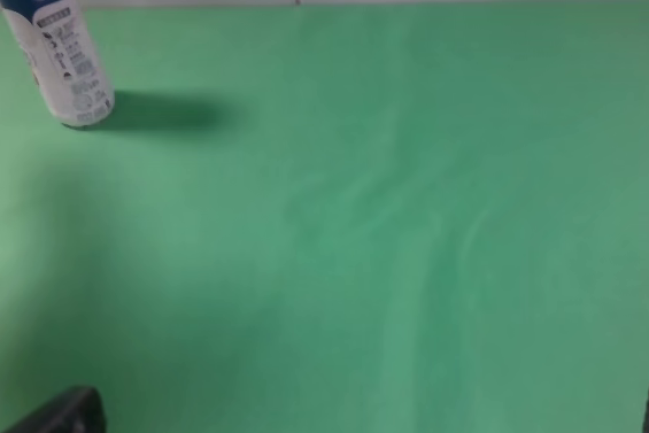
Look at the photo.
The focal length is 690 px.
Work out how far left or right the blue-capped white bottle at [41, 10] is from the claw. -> 0.204 metres left, approximately.
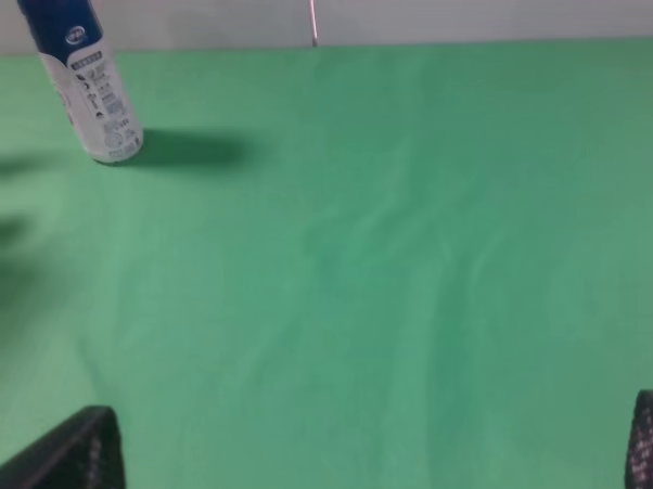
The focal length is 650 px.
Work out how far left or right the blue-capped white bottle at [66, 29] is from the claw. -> 0.196 metres left, approximately.
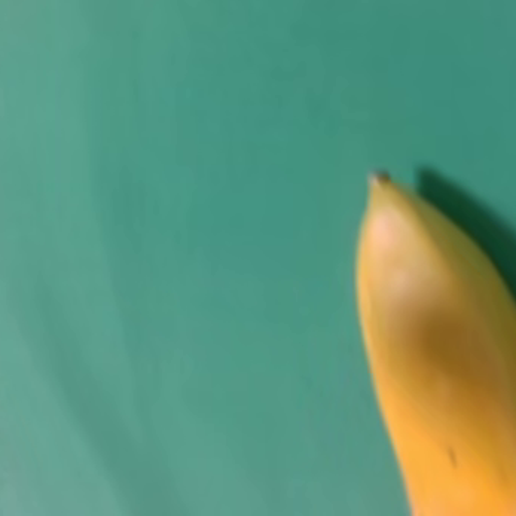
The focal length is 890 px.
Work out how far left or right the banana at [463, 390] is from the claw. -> 0.027 metres right, approximately.
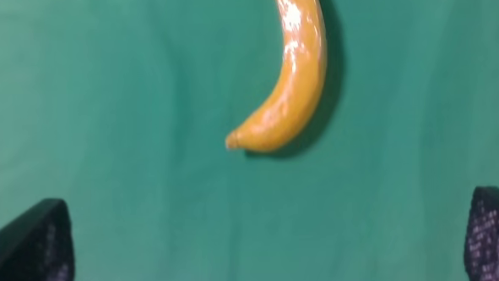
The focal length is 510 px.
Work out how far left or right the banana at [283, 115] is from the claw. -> 0.024 metres right, approximately.
